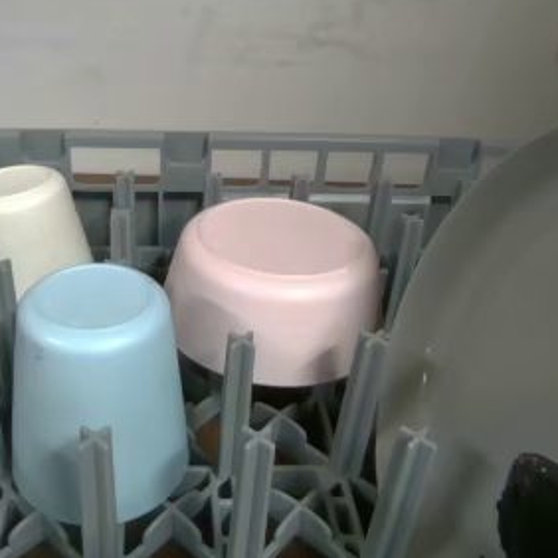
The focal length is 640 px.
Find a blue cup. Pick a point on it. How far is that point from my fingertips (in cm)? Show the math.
Where the fingertips would meet: at (194, 485), depth ~ 9.5 cm
Blue cup: at (93, 353), depth ~ 22.0 cm
Forward = object depth - fingertip depth = 22.0 - 9.5 = 12.5 cm
Right of the fingertips ~ -3.5 cm
Down from the fingertips ~ 0.1 cm
Total distance = sqrt(forward**2 + right**2 + down**2) = sqrt(12.5**2 + (-3.5)**2 + 0.1**2) = 13.0 cm
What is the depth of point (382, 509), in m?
0.232
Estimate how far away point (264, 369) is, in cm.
29.5
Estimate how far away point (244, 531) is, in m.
0.226
